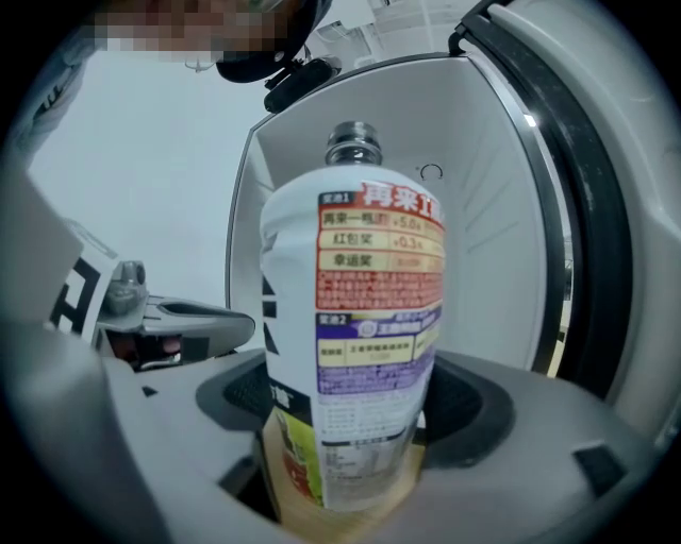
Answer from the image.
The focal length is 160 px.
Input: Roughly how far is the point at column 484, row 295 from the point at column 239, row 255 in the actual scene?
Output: Close to 36.1 centimeters.
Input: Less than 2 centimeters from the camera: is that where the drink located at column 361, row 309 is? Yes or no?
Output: no
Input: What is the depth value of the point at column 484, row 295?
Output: The camera is 15.9 centimeters from the point at column 484, row 295.
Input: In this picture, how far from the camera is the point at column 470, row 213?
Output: The point at column 470, row 213 sits about 19.8 centimeters away.
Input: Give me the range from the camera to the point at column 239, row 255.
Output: It's roughly 24.2 centimeters from the lens.
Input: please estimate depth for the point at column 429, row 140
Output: Maybe 23.5 centimeters.
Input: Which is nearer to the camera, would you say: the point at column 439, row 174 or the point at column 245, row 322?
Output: The point at column 245, row 322 sits closer.
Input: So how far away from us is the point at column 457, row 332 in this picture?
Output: About 23.9 centimeters.
